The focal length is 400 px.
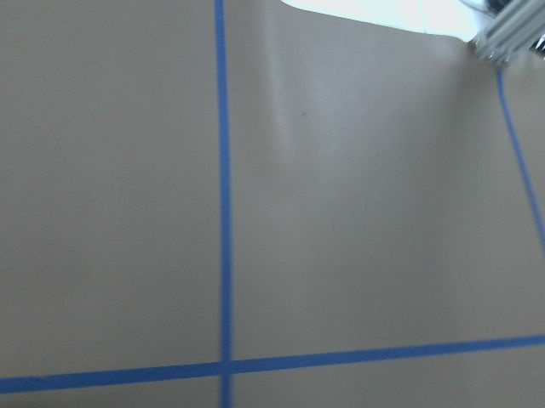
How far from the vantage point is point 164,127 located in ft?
1.27

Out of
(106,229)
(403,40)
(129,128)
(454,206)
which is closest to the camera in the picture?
(106,229)

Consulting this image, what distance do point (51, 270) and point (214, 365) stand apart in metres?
0.15

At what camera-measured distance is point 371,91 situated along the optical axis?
517 mm

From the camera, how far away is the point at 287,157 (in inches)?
17.15

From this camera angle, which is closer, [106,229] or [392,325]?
[106,229]

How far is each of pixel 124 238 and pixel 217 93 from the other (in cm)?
18.3

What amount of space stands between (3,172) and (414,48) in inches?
20.78

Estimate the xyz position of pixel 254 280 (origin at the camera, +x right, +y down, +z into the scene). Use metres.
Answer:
(-0.017, 0.071, 0.376)

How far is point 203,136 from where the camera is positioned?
0.40m

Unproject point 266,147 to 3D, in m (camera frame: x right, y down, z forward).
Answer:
(-0.006, -0.063, 0.429)

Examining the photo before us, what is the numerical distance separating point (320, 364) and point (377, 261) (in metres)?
0.13

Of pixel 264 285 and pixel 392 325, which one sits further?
pixel 392 325

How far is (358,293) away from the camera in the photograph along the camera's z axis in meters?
0.42

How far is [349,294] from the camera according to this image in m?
0.41

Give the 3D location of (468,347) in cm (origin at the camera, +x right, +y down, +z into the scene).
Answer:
(22.6, 16.3, 45.4)

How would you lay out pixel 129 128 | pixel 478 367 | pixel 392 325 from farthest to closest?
pixel 478 367 > pixel 392 325 > pixel 129 128

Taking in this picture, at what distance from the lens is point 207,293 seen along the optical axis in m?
0.35

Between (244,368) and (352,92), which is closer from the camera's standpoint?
(244,368)

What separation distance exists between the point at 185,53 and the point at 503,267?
1.559 feet

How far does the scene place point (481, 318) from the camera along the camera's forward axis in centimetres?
47.5

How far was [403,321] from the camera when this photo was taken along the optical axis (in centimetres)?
43.0

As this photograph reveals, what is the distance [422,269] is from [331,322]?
0.14 m
